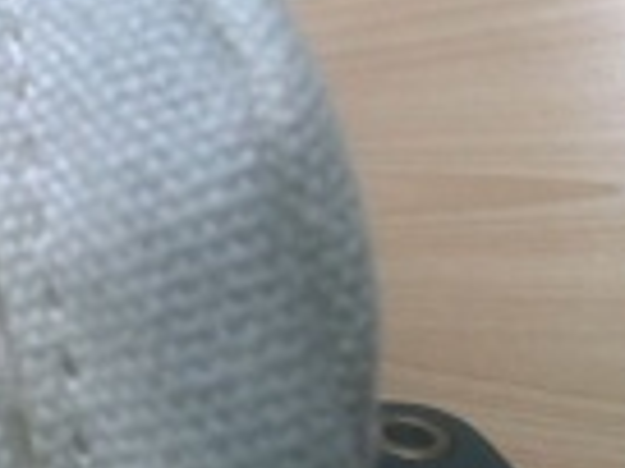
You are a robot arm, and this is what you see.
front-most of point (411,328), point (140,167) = Point (140,167).
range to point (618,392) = 0.216 m.
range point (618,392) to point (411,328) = 0.042 m.
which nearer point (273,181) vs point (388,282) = Point (273,181).
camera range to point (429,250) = 0.253 m.
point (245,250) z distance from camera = 0.064 m.
